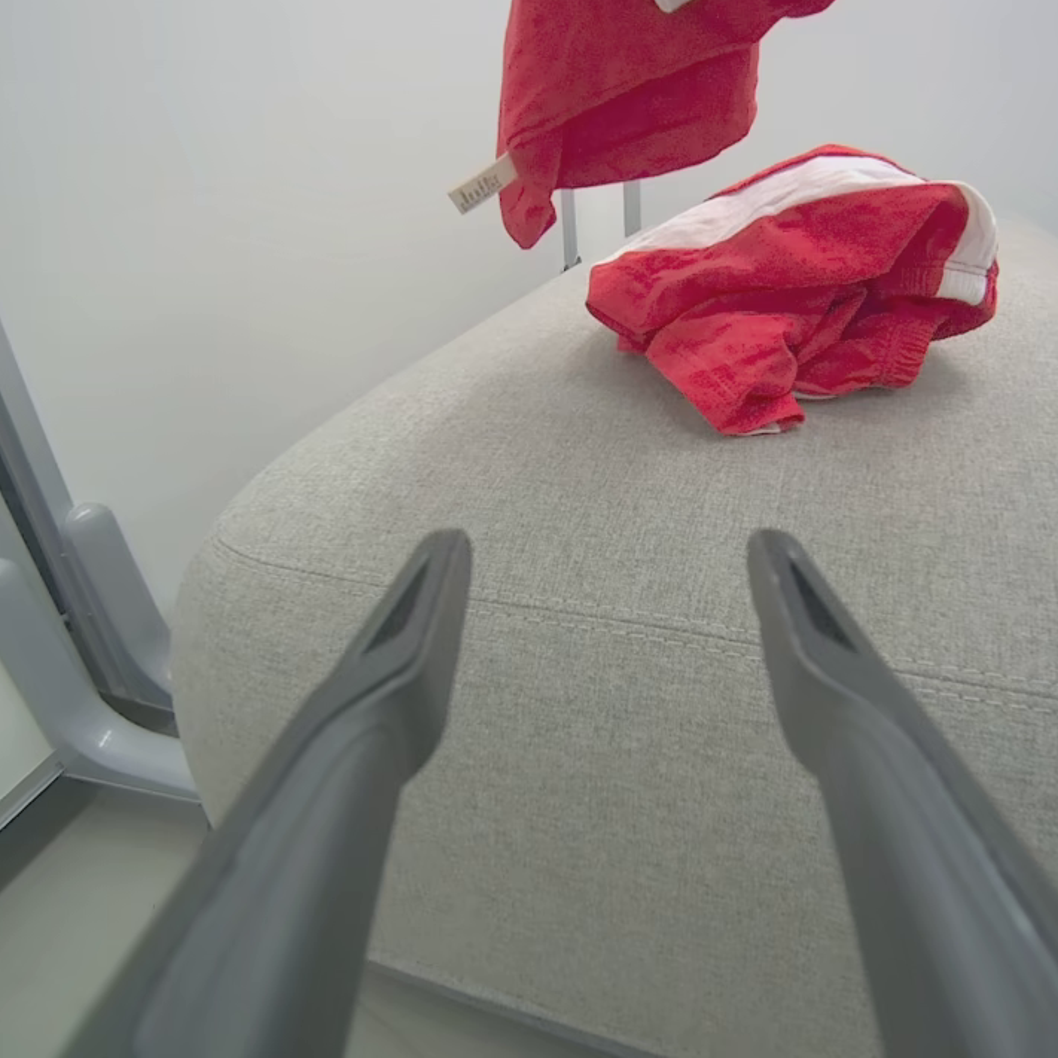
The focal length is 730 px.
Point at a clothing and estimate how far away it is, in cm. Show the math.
Location: (786, 293)
Opposite edges: (655, 363), (986, 205)
Apparent span = √((986 - 655)² + (363 - 205)²) = 367 px
Real span ≈ 15.7 cm
Distance = focal length × real span / apparent span = 730 × 15.7 / 367 = 31.2 cm
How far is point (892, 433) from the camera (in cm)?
31.6
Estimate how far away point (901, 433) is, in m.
0.315
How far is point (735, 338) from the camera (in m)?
0.318
